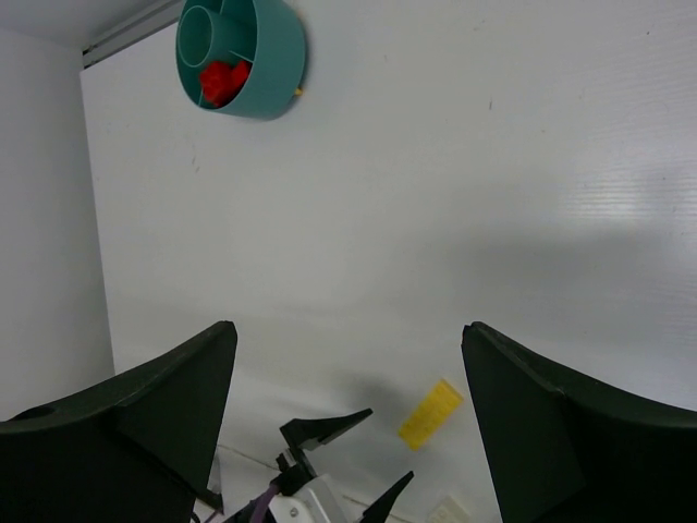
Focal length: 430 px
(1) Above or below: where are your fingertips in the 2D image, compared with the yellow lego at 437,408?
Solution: above
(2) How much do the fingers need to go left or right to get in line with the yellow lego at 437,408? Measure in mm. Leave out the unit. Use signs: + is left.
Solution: -95
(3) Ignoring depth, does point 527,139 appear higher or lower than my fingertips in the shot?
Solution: higher
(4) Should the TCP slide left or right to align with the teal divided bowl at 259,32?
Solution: left
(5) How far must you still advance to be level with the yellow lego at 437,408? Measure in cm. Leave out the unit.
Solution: 11.4
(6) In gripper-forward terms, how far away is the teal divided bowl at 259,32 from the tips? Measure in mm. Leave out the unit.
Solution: 395
